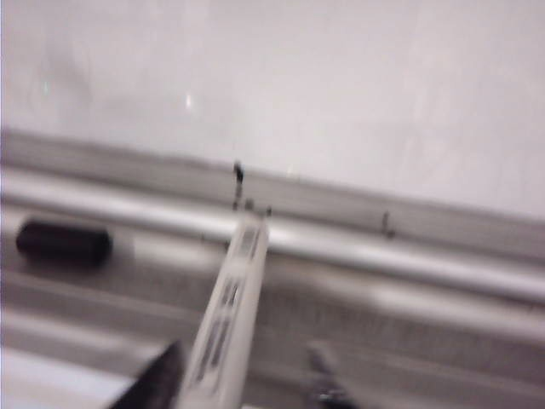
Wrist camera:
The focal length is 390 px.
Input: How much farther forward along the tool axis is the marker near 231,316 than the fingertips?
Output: 1.3 cm in the pointing direction.
